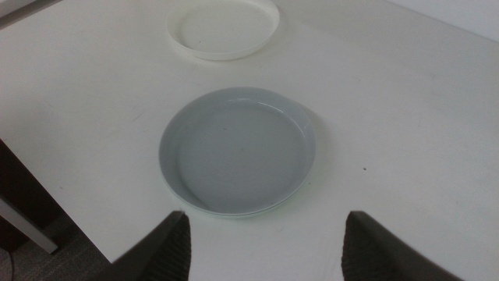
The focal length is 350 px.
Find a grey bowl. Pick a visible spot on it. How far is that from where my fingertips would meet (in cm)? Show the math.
Where the fingertips would meet: pixel (269, 233), depth ≈ 11.9 cm
Grey bowl: pixel (238, 144), depth ≈ 43.2 cm
Forward = object depth - fingertip depth = 43.2 - 11.9 = 31.3 cm
Right of the fingertips ≈ -2.1 cm
Down from the fingertips ≈ -2.5 cm
Distance = sqrt(forward^2 + right^2 + down^2) = sqrt(31.3^2 + (-2.1)^2 + (-2.5)^2) = 31.5 cm
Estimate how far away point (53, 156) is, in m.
0.446
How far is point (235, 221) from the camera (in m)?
0.378
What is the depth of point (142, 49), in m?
0.562
